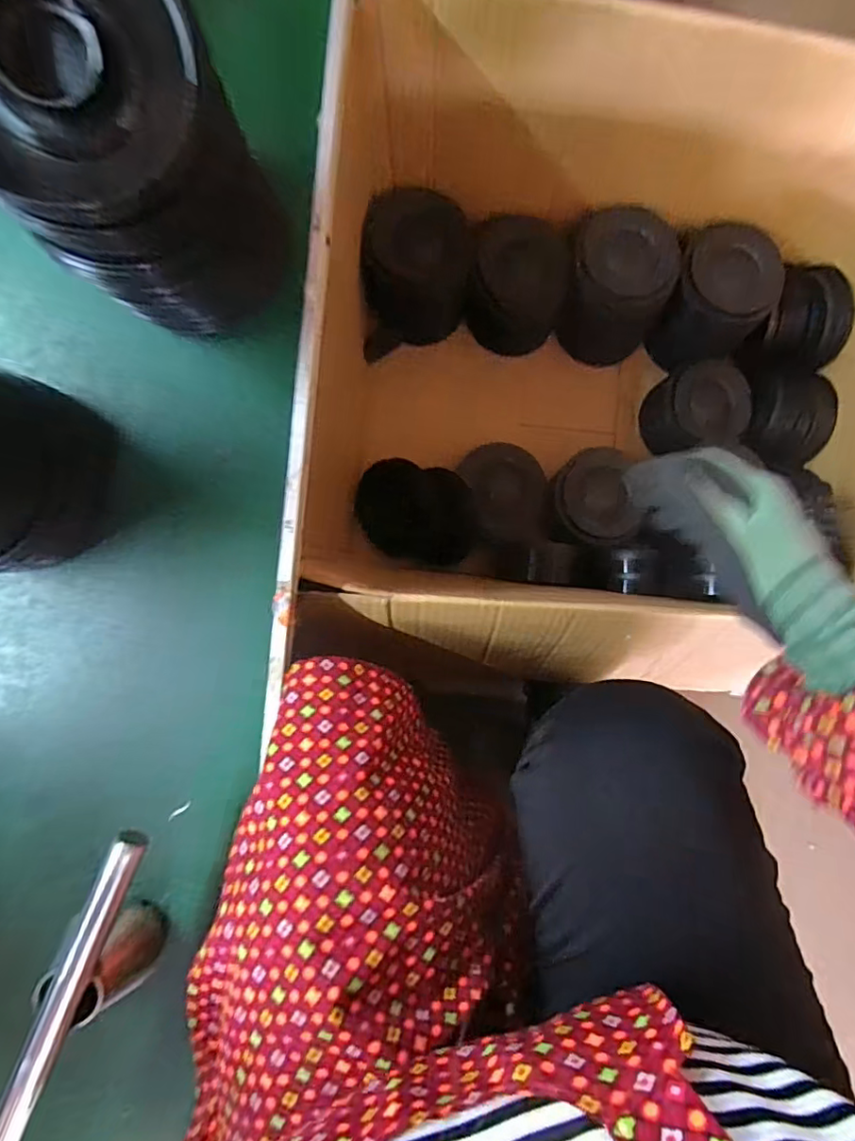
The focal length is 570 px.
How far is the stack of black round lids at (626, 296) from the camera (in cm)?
72.3
